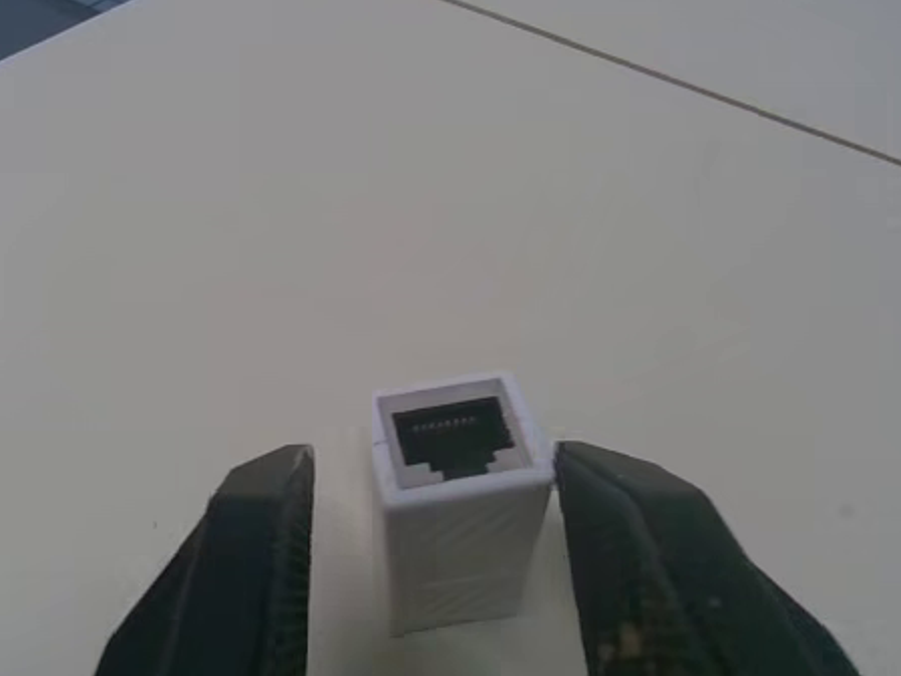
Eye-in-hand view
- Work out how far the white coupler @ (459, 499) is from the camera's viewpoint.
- about 9.5 centimeters
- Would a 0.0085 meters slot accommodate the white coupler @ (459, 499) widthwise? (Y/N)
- N
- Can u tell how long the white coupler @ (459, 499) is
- about 3.5 centimeters
